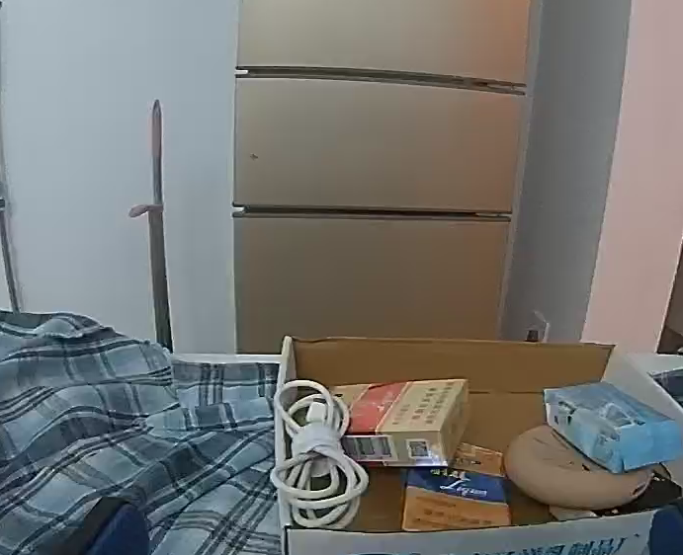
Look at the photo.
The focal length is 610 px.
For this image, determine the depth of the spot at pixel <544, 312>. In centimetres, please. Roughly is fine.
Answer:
~153 cm
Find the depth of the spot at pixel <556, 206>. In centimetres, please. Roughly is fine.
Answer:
~146 cm
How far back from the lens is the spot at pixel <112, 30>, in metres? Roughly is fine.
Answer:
~1.40 m
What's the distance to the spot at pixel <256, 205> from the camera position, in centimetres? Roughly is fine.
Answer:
~108 cm
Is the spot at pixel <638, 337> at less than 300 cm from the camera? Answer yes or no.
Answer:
yes
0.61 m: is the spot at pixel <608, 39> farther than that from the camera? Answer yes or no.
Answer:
yes
